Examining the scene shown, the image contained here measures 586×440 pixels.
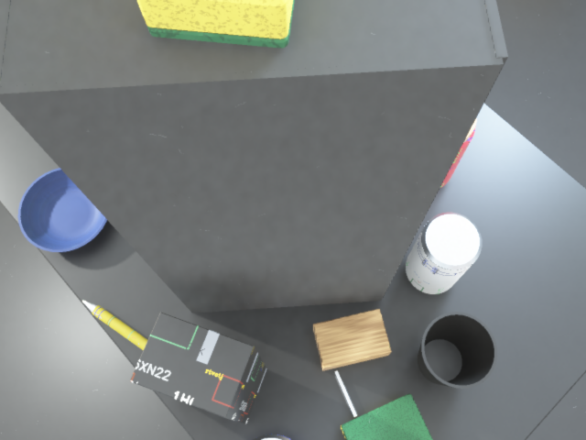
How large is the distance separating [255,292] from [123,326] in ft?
0.597

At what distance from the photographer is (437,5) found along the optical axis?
0.949ft

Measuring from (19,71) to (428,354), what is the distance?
0.574m

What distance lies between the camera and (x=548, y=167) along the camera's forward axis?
2.640ft

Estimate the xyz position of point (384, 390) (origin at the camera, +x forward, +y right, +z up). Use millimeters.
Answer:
(710, 108, -202)

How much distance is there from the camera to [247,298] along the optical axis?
691 mm

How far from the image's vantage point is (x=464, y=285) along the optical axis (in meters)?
0.752

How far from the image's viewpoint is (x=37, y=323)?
1463 mm

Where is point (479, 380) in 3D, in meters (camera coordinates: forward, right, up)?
(0.619, 0.194, -0.167)

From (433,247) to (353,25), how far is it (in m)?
0.396

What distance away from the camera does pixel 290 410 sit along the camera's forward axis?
2.314 ft

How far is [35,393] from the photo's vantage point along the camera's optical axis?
1.406 metres

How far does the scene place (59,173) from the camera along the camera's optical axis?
796mm

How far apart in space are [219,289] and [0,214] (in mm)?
1144

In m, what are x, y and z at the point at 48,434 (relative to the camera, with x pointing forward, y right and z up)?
(1.374, -0.553, -0.487)

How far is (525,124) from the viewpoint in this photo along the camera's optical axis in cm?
161.8

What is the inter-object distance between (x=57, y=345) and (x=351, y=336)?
3.239 ft

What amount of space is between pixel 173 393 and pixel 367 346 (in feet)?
0.827
